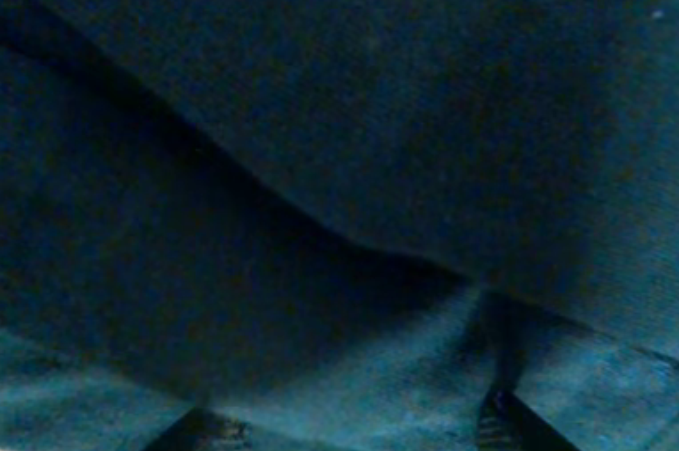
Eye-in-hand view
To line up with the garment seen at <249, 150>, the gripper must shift left.
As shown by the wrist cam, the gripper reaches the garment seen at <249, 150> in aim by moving up.
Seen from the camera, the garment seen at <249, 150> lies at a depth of 7 centimeters.
